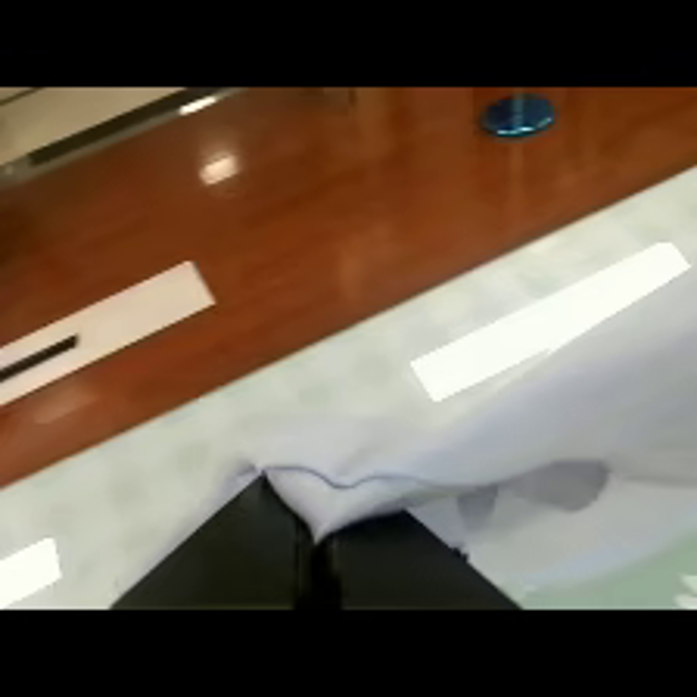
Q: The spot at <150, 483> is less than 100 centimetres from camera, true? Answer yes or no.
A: yes
